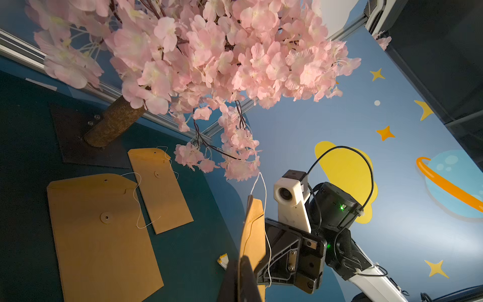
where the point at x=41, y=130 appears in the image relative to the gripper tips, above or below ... above
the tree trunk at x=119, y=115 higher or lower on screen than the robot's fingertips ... higher
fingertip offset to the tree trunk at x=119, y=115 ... left by 10 inches; up by 0 inches; forward by 12 inches
